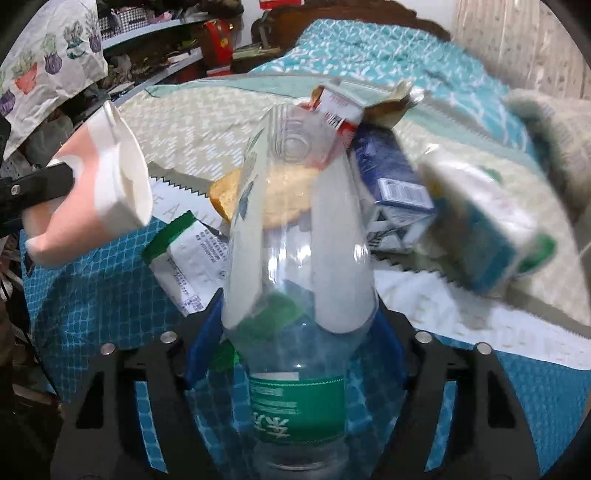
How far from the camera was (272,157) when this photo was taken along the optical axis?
11.8cm

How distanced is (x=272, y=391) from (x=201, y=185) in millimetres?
214

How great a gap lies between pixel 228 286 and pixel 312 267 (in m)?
0.04

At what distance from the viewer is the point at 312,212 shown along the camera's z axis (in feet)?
0.33

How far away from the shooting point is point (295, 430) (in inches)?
2.43

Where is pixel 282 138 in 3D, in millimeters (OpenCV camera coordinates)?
(-7, -59, 127)

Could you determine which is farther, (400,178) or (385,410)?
(400,178)

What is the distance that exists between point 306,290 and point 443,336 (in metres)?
0.12

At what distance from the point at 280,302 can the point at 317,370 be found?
30 millimetres

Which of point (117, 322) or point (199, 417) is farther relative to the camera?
point (117, 322)

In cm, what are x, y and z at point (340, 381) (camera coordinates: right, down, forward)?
(1.7, 5.6, 7.5)

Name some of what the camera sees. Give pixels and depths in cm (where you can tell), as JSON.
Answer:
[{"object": "light blue box", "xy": [488, 225], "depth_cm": 10.5}, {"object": "dark blue carton", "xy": [392, 185], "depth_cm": 14.0}, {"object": "clear plastic bottle", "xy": [296, 266]}]

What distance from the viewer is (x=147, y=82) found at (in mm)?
903

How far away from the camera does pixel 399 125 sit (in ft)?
1.02

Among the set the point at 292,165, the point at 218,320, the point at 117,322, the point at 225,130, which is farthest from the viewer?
the point at 225,130

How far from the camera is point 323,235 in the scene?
96mm

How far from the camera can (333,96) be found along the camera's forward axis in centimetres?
18.5

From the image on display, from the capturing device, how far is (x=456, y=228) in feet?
0.45
